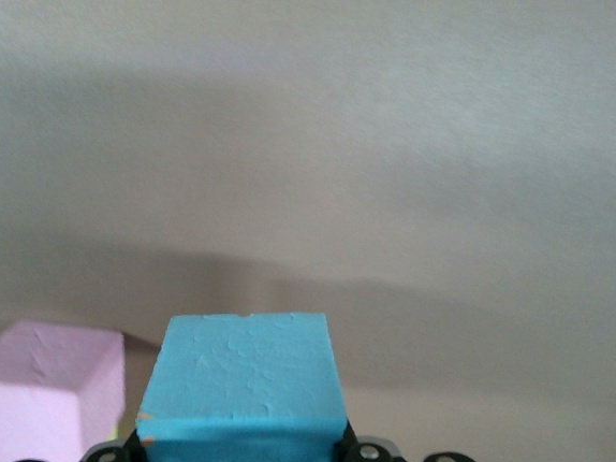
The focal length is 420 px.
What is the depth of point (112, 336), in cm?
24.8
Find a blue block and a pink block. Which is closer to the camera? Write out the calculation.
Blue block: at (243, 418), depth ≈ 11.8 cm
Pink block: at (40, 396), depth ≈ 19.5 cm
Comparison: 11.8 < 19.5
Closer: blue block
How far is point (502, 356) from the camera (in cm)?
25.8
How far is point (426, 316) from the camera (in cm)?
24.8
